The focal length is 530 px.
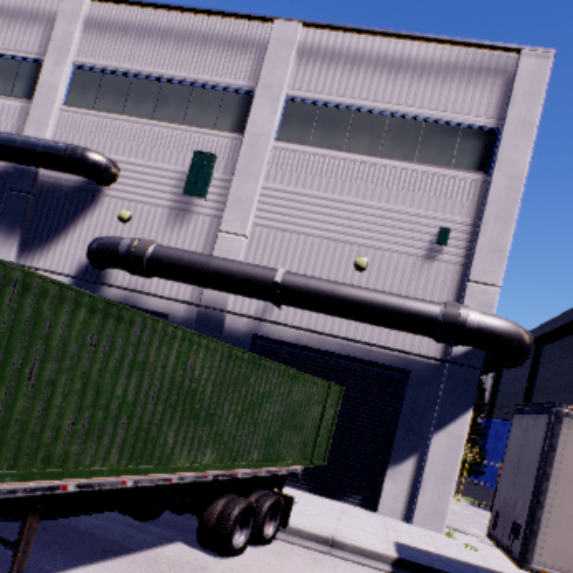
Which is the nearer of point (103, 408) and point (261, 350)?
point (103, 408)

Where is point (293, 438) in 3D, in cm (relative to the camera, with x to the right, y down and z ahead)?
(16, 347, 1155)

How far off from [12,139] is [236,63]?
8004mm

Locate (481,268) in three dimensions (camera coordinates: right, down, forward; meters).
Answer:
(5.86, -0.45, 16.10)

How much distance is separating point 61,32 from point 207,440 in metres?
18.0

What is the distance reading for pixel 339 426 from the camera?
1606cm

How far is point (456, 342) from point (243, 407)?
7.64 metres

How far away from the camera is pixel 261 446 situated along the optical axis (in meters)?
10.2

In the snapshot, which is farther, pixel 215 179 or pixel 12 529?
pixel 215 179

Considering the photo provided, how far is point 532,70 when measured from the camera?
17346 mm

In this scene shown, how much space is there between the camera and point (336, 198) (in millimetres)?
17585

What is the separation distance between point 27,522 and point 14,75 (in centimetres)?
1986

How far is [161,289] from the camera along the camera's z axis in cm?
1778

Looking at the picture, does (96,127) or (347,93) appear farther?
(96,127)

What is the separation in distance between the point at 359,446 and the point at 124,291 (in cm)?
930

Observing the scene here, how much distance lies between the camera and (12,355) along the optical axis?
16.8ft

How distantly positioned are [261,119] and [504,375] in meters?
33.0

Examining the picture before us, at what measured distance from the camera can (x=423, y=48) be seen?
60.2ft

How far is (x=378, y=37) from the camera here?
18687mm

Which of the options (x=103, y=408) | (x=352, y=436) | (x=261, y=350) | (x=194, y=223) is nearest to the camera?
(x=103, y=408)

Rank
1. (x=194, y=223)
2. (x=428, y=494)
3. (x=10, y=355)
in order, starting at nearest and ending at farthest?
(x=10, y=355) → (x=428, y=494) → (x=194, y=223)

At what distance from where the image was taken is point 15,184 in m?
19.4

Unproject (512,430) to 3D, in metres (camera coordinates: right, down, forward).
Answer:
(4.79, 3.07, 10.84)
